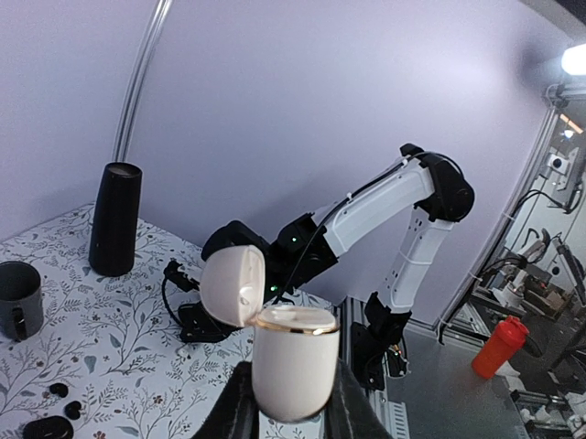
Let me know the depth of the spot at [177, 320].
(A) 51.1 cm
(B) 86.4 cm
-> (A)
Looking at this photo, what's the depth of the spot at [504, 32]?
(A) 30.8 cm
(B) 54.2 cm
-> (B)
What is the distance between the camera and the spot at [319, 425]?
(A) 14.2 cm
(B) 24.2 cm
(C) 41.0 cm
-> (C)
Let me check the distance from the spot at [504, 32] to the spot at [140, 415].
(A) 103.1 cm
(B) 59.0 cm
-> (A)
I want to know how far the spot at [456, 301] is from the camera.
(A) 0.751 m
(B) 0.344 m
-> (A)
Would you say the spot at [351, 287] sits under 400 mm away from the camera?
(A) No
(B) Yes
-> (A)
